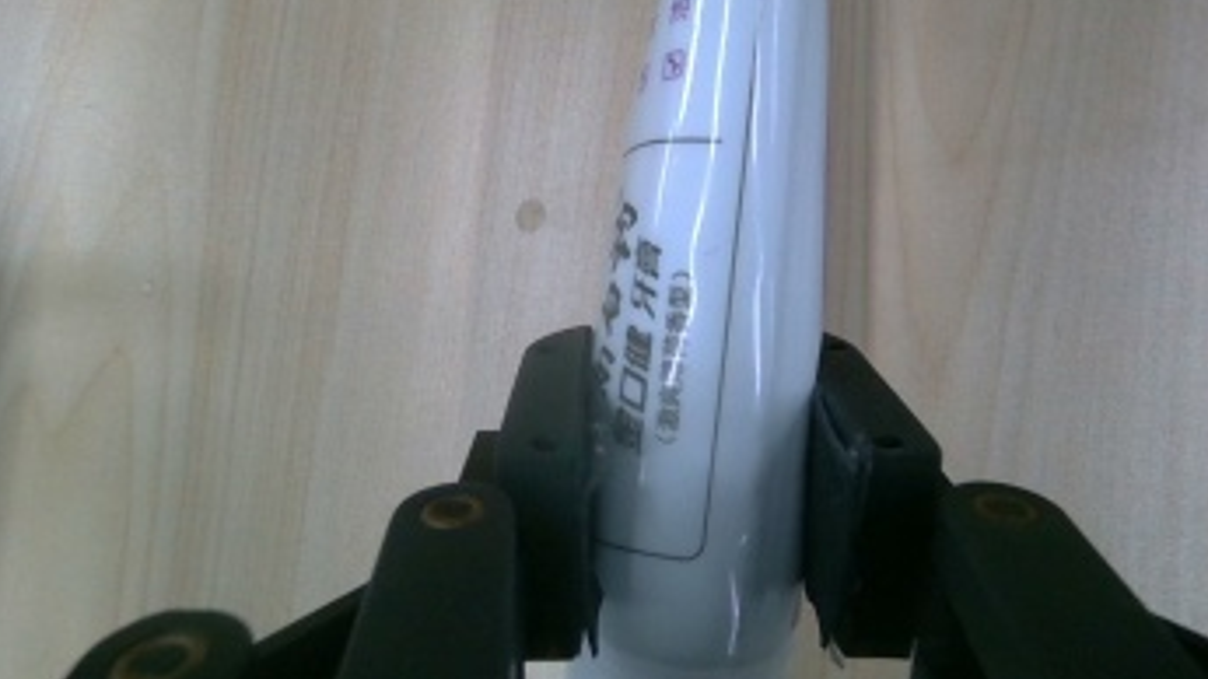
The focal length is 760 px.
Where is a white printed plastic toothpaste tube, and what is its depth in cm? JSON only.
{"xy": [709, 320], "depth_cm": 8.7}
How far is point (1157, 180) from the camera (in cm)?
13.7
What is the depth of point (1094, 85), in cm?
14.1
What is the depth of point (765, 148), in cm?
8.8
